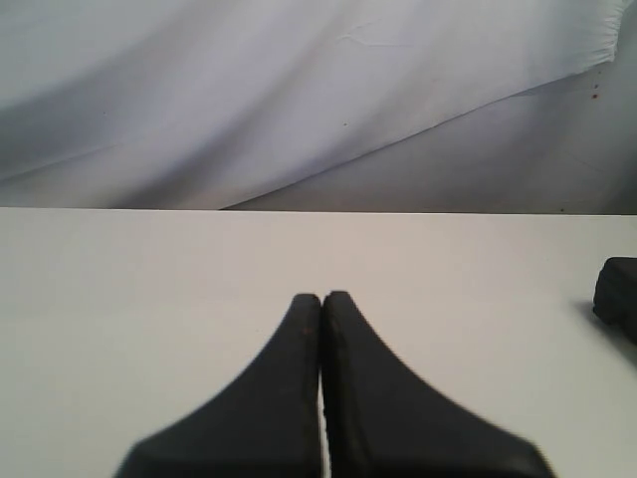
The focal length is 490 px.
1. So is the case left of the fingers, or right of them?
right
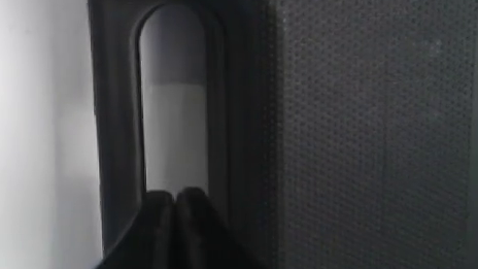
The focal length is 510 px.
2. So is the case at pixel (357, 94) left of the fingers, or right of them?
right
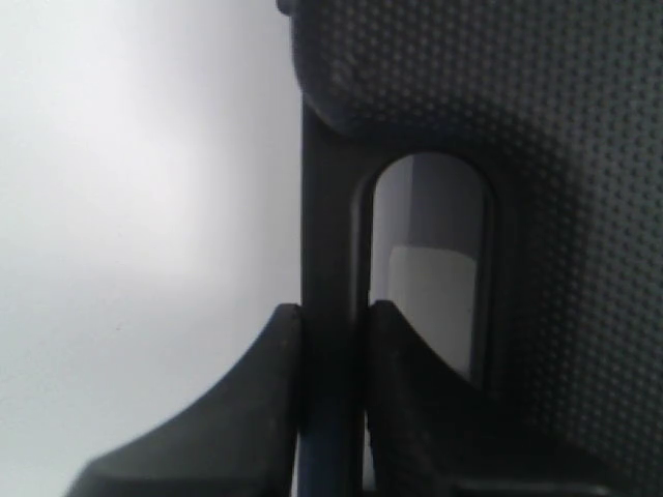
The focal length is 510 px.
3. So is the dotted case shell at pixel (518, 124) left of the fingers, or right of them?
right
